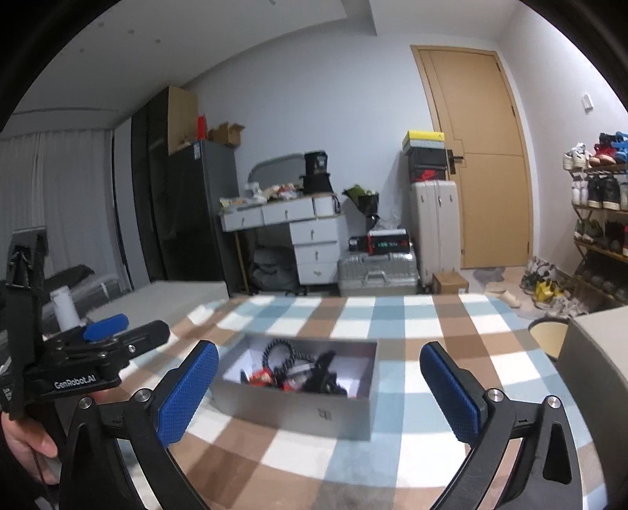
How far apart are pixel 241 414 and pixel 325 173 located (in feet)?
5.350

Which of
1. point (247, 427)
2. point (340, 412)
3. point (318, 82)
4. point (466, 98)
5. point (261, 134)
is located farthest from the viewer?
point (261, 134)

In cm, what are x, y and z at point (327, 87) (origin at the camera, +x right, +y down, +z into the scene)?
(6.0, -164.4, 169.1)

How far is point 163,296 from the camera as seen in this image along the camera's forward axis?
598 millimetres

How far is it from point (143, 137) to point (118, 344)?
3004 millimetres

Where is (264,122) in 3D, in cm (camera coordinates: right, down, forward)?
(-53.1, -142.4, 193.5)

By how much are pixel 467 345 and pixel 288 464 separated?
29.1 centimetres

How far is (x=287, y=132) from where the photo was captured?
1.913 m

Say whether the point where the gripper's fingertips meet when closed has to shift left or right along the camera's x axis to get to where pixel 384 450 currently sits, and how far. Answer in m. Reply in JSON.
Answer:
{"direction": "right", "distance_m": 0.059}

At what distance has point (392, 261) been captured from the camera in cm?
132.1

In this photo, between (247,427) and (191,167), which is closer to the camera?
(247,427)

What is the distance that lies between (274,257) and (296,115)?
1.309 meters

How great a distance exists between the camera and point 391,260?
1319mm

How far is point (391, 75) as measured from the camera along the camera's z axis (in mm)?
1511

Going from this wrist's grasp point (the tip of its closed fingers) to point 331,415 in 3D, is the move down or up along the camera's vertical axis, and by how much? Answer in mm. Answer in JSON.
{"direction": "down", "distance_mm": 92}

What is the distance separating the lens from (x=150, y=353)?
38.0 centimetres

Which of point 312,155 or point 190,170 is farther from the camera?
point 190,170

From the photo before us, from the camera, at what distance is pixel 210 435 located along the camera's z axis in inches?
8.13

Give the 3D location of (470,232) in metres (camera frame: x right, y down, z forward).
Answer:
(1.279, -0.343, 1.761)

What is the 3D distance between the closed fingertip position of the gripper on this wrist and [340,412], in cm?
10.5

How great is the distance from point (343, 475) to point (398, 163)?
2029 mm

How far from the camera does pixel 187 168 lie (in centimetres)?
175.0

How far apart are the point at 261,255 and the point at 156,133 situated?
6.000 ft

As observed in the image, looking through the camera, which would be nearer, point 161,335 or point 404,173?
point 161,335

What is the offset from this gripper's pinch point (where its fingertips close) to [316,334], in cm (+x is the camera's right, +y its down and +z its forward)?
(-0.8, 7.3, 28.7)

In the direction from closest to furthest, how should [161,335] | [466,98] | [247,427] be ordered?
[161,335] < [247,427] < [466,98]

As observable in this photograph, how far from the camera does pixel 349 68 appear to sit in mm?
1579
